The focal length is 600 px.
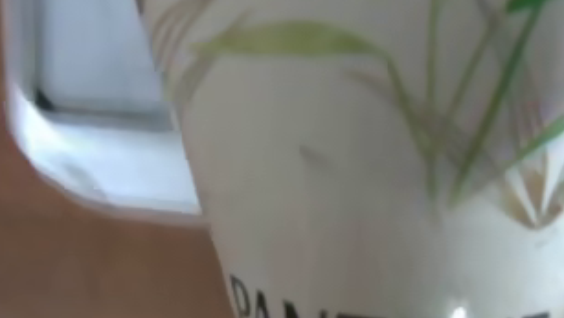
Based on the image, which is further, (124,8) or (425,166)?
(124,8)

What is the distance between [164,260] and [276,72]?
25.0 cm

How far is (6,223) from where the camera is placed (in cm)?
33.1

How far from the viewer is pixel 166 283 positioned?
0.295m

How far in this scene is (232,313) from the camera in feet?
0.922

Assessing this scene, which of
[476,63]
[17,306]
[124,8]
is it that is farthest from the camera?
[17,306]

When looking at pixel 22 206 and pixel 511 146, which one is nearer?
pixel 511 146

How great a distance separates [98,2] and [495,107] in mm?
219

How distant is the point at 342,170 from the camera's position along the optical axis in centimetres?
6.0

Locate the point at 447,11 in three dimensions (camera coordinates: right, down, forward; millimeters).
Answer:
(16, -14, 55)

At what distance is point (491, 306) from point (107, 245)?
0.274 m

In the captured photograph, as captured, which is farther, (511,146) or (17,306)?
(17,306)

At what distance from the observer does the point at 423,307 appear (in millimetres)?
59

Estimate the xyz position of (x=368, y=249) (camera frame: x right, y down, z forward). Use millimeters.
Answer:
(9, 9, 60)

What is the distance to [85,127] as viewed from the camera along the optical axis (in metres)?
0.251

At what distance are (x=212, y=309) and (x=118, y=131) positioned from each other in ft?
0.311

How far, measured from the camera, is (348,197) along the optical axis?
0.060m

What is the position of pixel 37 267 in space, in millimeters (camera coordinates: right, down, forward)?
(-120, 55, 318)

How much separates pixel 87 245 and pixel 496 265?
11.12 inches

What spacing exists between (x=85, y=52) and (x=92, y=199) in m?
0.090

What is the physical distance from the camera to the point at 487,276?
0.058 metres

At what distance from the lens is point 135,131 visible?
0.798ft

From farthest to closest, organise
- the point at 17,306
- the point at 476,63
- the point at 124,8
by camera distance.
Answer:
the point at 17,306
the point at 124,8
the point at 476,63
